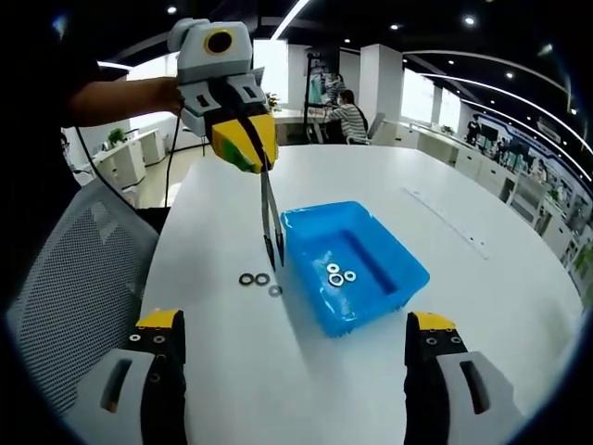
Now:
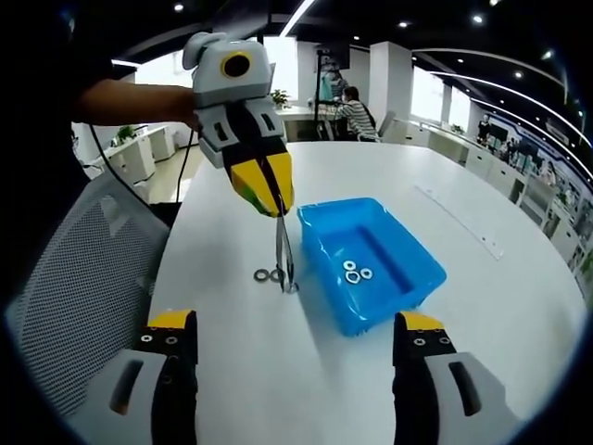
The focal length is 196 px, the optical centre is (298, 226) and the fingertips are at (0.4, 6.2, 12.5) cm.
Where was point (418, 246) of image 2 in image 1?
[401, 248]
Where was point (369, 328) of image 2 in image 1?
[352, 330]
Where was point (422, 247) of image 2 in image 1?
[405, 249]
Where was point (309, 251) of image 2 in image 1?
[292, 255]
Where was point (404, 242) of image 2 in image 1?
[387, 245]
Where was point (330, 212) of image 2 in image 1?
[314, 216]
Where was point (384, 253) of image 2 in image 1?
[367, 256]
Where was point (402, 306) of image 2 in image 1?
[386, 307]
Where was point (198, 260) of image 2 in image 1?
[186, 264]
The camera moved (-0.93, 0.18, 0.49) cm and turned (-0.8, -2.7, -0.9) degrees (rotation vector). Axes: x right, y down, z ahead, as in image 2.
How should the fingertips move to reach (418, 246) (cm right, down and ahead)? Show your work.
In image 1: (401, 248)
Lens distortion: too large to triangulate
Estimated depth ≈ 19.8 cm
Right of the camera ≈ 14.1 cm
Down from the camera ≈ 2.3 cm
Offset = (right, down, depth) - fingertips = (14.1, 2.3, 19.8) - (0.4, 6.2, 12.5) = (13.7, -3.9, 7.3) cm
Between the fingers? no
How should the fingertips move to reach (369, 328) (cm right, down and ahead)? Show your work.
In image 1: (352, 330)
Lens distortion: too large to triangulate
Estimated depth ≈ 16.6 cm
Right of the camera ≈ 7.0 cm
Down from the camera ≈ 10.1 cm
Offset = (right, down, depth) - fingertips = (7.0, 10.1, 16.6) - (0.4, 6.2, 12.5) = (6.6, 3.9, 4.1) cm
Between the fingers? no
